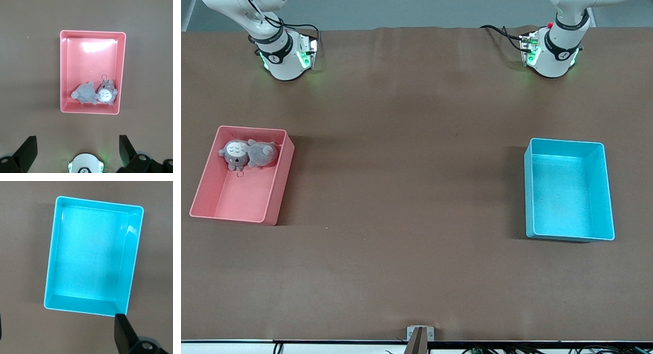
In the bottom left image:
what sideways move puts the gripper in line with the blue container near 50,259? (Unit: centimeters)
4.5 cm to the left

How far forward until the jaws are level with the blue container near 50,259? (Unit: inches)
15.2 in

